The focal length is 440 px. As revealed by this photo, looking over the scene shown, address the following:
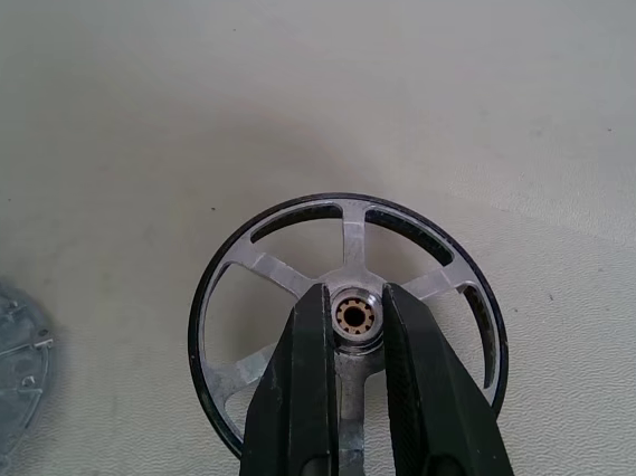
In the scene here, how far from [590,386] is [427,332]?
0.239 feet

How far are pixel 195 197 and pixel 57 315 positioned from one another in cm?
5.7

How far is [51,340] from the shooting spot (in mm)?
128

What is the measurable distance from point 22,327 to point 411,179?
0.133 meters

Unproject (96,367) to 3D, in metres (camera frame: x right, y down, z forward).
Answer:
(-0.065, 0.038, 0.125)

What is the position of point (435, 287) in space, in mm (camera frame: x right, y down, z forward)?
(27, 11, 102)

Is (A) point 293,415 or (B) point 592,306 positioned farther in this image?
(B) point 592,306

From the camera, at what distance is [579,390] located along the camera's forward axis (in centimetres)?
12.1

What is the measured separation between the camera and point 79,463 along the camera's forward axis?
0.112 m

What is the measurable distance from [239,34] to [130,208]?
0.353 feet

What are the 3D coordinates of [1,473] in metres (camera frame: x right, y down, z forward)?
(-0.081, 0.060, 0.109)

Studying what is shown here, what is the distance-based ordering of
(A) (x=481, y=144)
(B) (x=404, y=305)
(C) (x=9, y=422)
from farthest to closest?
(A) (x=481, y=144), (C) (x=9, y=422), (B) (x=404, y=305)

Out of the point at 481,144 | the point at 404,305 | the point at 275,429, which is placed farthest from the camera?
the point at 481,144

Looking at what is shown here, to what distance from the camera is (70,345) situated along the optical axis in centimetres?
12.8

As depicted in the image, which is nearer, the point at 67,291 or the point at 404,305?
the point at 404,305

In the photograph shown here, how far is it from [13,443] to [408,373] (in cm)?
10.8

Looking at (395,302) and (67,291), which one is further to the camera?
(67,291)

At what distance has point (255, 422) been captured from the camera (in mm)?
65

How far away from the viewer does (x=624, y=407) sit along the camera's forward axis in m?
0.119

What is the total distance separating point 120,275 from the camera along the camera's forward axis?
0.453ft

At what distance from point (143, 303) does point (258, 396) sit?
78 millimetres

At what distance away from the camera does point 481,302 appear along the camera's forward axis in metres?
0.105

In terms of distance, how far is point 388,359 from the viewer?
0.087 metres
